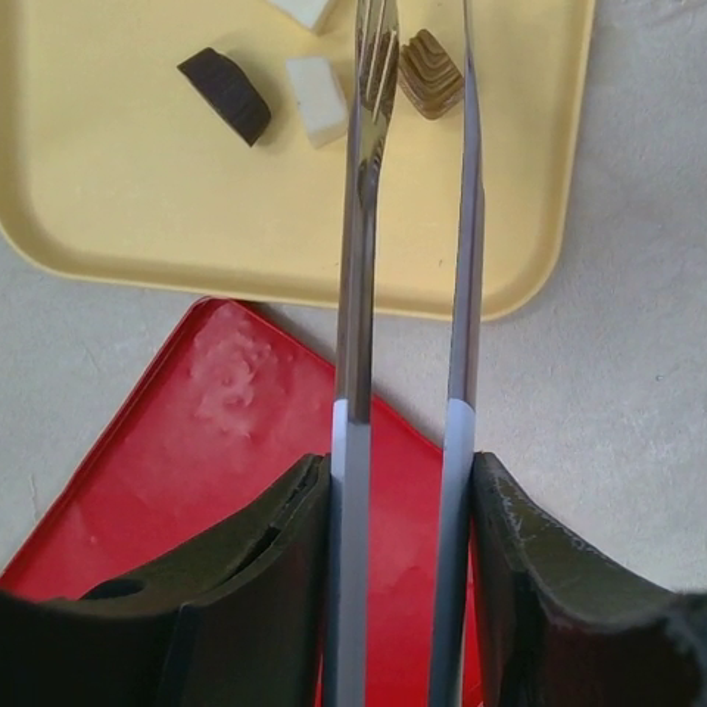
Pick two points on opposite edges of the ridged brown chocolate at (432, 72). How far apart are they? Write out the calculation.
Actual size ≈ 2.0 cm
Opposite edges: (404, 93), (451, 58)
Apparent size = √((451 - 404)² + (93 - 58)²) = 59 px
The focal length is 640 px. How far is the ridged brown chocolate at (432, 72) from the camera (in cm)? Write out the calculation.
Distance = focal length · actual size / apparent size = 640 · 2.0 / 59 = 21.7 cm
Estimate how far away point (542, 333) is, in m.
0.26
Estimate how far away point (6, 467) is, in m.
0.28
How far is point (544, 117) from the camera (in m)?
0.24
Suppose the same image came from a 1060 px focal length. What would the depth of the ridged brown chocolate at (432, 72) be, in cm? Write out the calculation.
Distance = focal length · actual size / apparent size = 1060 · 2.0 / 59 = 35.9 cm
